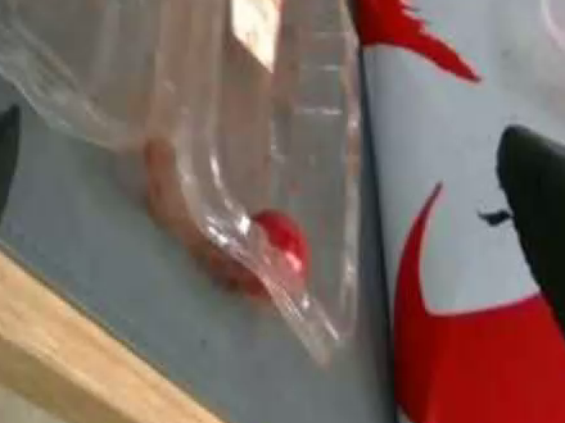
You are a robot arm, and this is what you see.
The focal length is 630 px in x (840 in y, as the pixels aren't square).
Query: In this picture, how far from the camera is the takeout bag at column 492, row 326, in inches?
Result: 12.3 in.
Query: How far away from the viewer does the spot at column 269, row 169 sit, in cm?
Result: That's 21.7 cm.
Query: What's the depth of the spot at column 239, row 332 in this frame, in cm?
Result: Roughly 20.6 cm.
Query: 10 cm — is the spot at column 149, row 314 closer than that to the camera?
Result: no
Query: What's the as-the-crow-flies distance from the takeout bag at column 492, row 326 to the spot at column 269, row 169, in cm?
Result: Close to 14.9 cm.
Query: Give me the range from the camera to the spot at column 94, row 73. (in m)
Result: Around 0.155 m.
